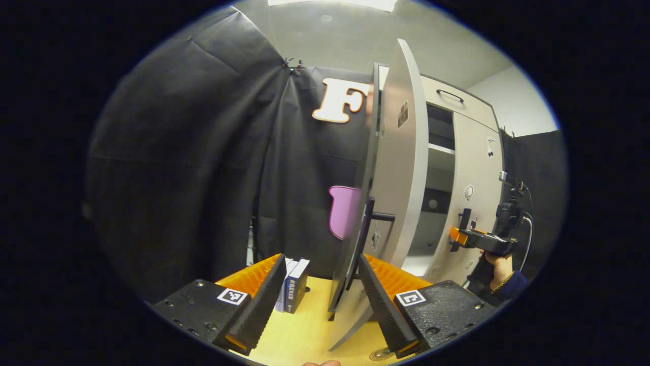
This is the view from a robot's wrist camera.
Give a pixel on a black bar handle, and its distance along the optical axis in inches. If something is missing from the image, reply N/A.
=> (378, 216), 7 in
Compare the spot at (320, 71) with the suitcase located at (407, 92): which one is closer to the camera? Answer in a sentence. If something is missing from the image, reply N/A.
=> N/A
Estimate the true distance between the spot at (217, 112) and the spot at (387, 69). A rough figure will do. Tell me briefly.
=> 23 in or so.
